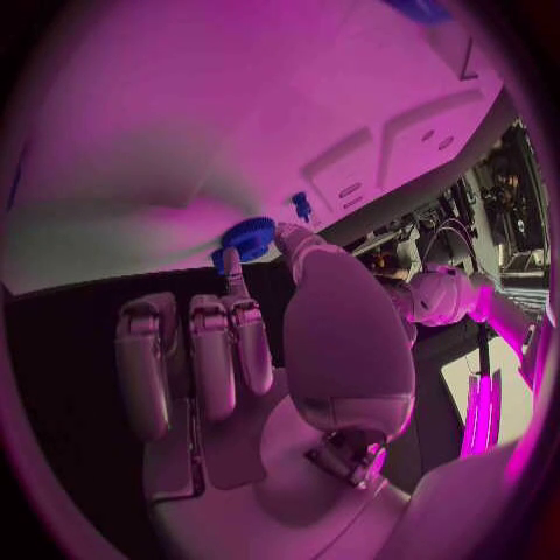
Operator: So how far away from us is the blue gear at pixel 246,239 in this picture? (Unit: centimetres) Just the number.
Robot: 15.0
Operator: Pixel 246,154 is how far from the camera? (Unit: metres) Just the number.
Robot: 0.071
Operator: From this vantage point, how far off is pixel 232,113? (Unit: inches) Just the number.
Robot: 1.7
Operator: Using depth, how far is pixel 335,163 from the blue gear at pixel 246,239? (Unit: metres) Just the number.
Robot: 0.095
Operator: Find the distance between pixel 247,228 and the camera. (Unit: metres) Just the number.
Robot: 0.139
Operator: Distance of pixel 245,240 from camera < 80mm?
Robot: no
